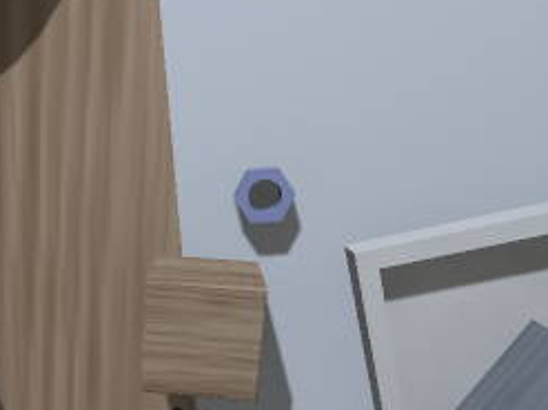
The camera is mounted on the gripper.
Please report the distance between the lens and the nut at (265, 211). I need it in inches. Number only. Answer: 6.5
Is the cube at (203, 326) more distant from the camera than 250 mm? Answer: no
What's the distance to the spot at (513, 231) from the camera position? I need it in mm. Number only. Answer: 169
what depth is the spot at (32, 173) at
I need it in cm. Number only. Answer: 16.1
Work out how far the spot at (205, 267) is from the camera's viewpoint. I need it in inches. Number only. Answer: 6.2
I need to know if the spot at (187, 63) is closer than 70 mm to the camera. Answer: no
